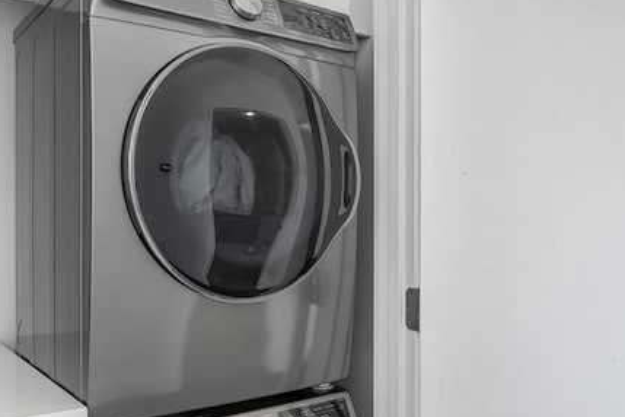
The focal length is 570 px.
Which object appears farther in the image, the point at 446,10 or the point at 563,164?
the point at 446,10

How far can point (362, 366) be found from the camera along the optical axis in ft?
5.36

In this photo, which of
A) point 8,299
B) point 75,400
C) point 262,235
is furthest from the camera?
point 8,299

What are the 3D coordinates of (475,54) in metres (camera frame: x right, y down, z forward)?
(0.39, -0.36, 1.38)

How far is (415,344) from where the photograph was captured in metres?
1.48

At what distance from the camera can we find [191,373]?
1.16 meters

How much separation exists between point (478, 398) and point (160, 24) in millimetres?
1099

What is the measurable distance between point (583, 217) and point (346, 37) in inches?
28.6

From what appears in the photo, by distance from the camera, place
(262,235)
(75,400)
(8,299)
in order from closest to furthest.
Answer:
(75,400) < (262,235) < (8,299)

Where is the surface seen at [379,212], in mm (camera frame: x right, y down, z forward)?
(186, 12, 1584)

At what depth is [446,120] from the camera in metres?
1.44

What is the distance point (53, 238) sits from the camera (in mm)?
1246

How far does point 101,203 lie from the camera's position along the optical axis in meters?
1.06

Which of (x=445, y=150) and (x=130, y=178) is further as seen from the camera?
(x=445, y=150)

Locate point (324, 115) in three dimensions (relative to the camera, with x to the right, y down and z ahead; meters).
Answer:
(0.03, -0.22, 1.40)

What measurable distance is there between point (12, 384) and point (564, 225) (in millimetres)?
1209

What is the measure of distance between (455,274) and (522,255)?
0.19 meters

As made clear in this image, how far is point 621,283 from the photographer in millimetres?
1142

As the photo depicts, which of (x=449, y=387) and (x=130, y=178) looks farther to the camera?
(x=449, y=387)

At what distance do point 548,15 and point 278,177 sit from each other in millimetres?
667

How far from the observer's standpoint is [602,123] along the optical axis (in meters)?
1.17

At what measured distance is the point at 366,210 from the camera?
1.64 m

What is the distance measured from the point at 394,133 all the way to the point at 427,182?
176mm
